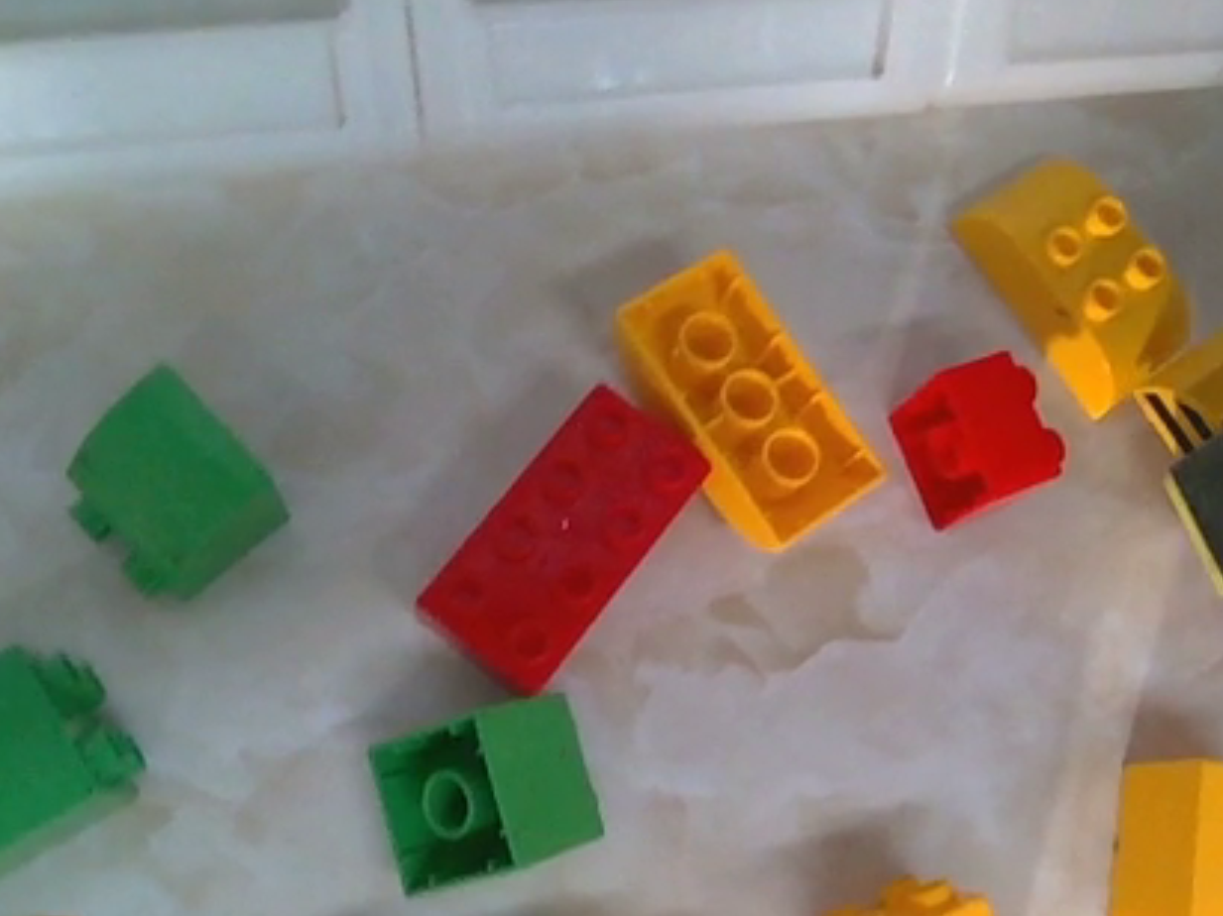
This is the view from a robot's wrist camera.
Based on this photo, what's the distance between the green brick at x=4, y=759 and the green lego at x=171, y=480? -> 58 mm.
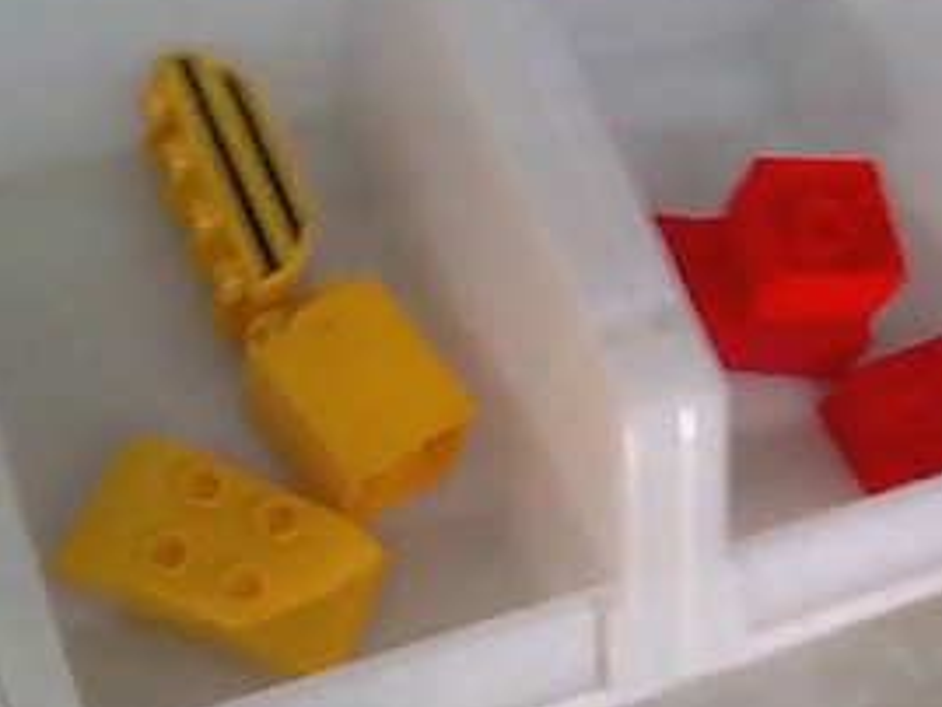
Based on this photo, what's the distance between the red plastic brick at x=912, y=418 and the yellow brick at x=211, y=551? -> 163 mm.
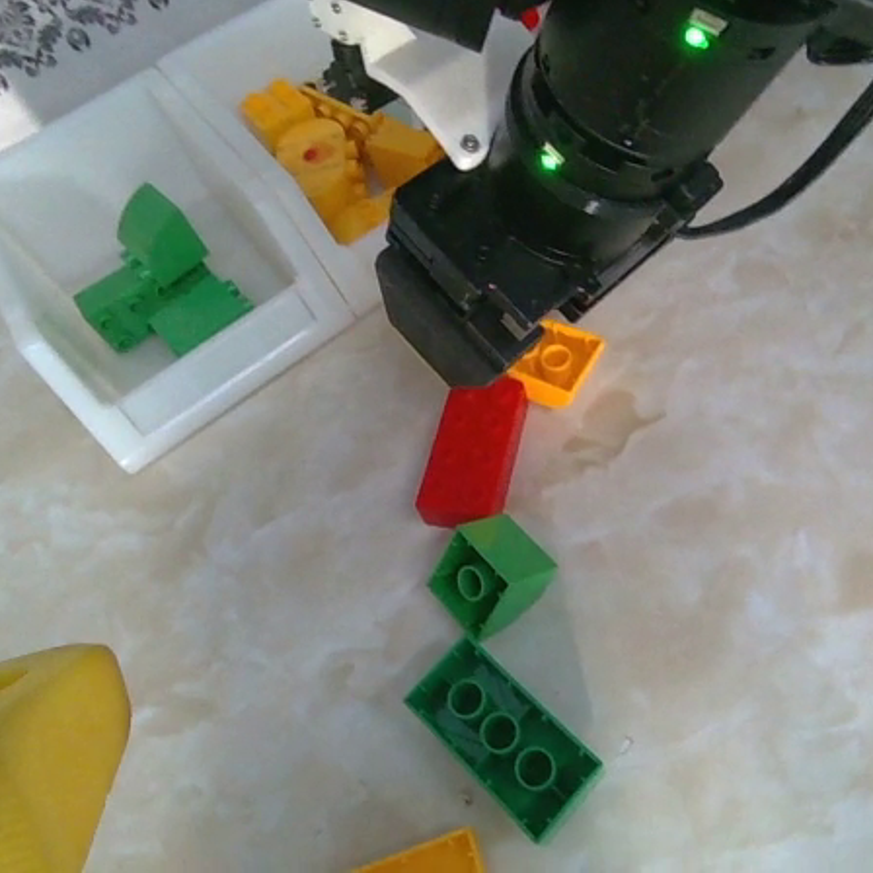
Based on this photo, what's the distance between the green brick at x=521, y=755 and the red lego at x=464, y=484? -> 103 mm.
